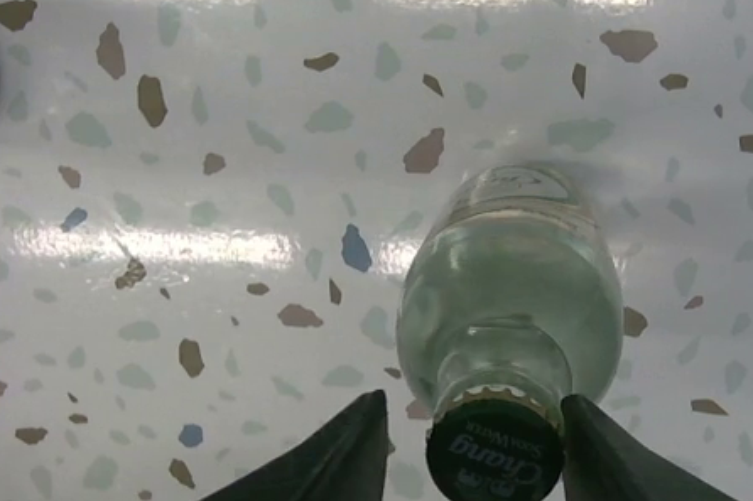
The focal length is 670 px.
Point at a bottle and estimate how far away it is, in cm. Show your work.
Pixel: (510, 302)
Edge pixels: (397, 340), (620, 340)
Size in the image = 620 - 397 = 223 px
Physical size ~ 5.8 cm
Depth = focal length * physical size / size in the image = 670 * 5.8 / 223 = 17.4 cm
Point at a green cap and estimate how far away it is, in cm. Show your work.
Pixel: (495, 459)
Edge pixels: (427, 457), (563, 457)
Size in the image = 563 - 427 = 136 px
Physical size ~ 2.6 cm
Depth = focal length * physical size / size in the image = 670 * 2.6 / 136 = 12.8 cm
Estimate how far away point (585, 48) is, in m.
0.253
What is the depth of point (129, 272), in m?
0.306
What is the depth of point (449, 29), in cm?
25.5
